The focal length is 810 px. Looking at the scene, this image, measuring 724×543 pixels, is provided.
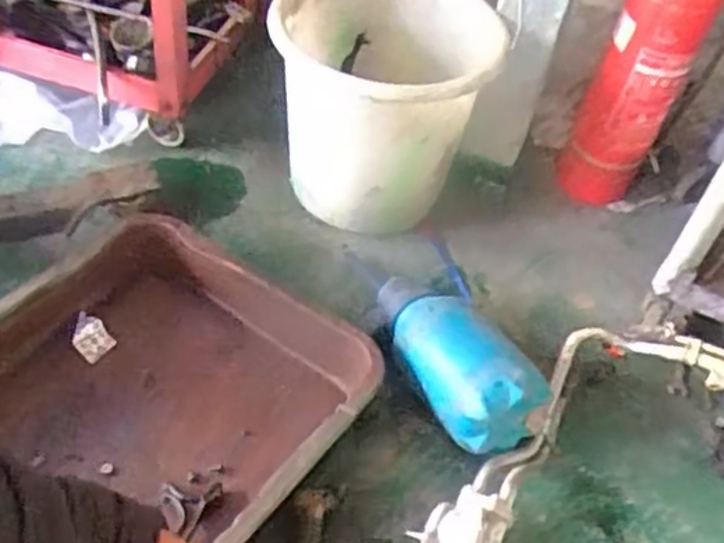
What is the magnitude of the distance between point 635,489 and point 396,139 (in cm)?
56.7

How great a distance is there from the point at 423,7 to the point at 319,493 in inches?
28.33

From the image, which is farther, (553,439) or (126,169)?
(126,169)

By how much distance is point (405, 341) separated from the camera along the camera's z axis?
3.414 feet

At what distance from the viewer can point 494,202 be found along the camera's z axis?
4.575ft

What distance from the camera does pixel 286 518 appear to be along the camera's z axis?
0.970 meters

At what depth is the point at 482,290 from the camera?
126.0 centimetres

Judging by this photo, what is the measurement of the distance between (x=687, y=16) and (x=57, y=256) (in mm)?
983

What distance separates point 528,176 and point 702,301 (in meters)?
0.406

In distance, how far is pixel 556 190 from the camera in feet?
4.693

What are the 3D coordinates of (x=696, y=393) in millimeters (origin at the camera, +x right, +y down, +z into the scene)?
(465, 170, 1147)

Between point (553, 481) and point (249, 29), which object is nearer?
point (553, 481)

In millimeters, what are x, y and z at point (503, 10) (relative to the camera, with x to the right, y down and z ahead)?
(204, -377, 1211)

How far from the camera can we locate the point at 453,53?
1.281 metres

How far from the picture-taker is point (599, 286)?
4.253 ft

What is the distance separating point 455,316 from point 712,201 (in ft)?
1.182

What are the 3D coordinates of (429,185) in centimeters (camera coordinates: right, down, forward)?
(10.3, -13.0, 125.7)

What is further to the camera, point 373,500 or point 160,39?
point 160,39

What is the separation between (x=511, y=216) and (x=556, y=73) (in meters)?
0.279

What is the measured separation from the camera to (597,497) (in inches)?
40.53

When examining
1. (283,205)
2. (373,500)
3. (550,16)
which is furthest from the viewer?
(283,205)

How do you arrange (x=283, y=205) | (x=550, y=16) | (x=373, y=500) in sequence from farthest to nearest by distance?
(x=283, y=205) → (x=550, y=16) → (x=373, y=500)

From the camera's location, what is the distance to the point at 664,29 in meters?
1.171
